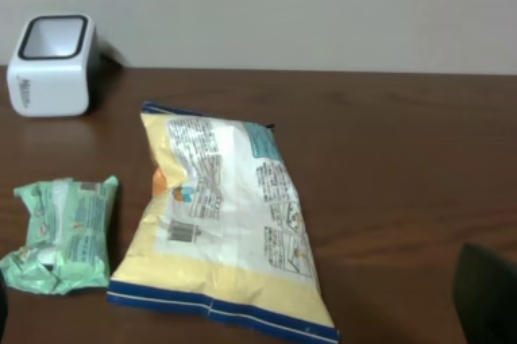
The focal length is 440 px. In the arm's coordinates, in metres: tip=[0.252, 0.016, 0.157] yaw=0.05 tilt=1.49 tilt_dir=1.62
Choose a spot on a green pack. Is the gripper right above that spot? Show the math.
Green pack: pixel (57, 265)
Spot straight below the gripper: below the image
Error right in the image ≈ -0.105 m
Error up in the image ≈ 0.134 m
Image right, in the arm's axes = (cos(yaw), sin(yaw)) = (cos(0.05), sin(0.05)) = (0.999, 0.050)
Image up, in the arm's axes = (-sin(yaw), cos(yaw)) = (-0.050, 0.999)
Move = error right × image right + error up × image up = -0.105 × (0.999, 0.050) + 0.134 × (-0.050, 0.999) = (-0.112, 0.129) m
New position = tip + move = (0.252, 0.016) + (-0.112, 0.129) = (0.140, 0.145) m
Length of the move = √((-0.112)² + 0.129²) = 0.171 m
Lined up (within 0.02 m)? 0.171 ≥ 0.02, so no
